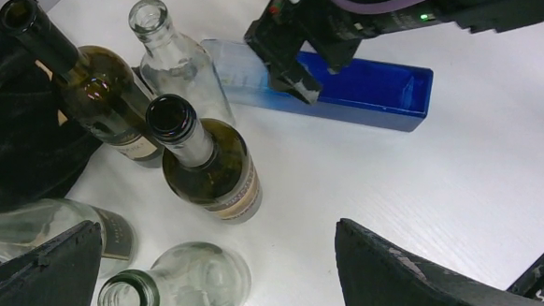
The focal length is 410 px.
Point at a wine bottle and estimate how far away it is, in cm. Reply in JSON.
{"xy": [207, 163], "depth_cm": 30.0}
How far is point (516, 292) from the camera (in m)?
0.440
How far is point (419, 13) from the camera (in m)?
0.276
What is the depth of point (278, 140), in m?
0.516
